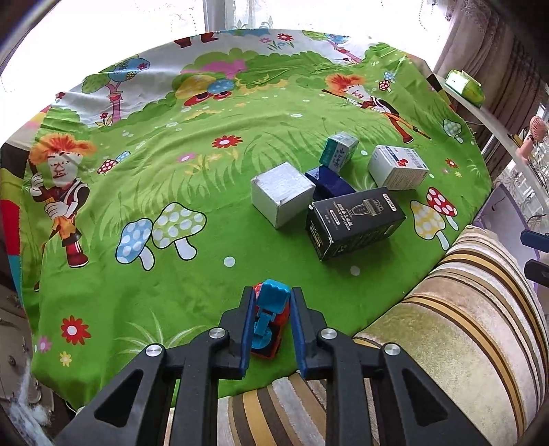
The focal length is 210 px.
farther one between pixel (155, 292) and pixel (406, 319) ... pixel (155, 292)
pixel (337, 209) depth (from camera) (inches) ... 6.4
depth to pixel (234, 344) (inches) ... 3.0
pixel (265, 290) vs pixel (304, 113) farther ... pixel (304, 113)
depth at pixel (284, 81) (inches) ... 14.4
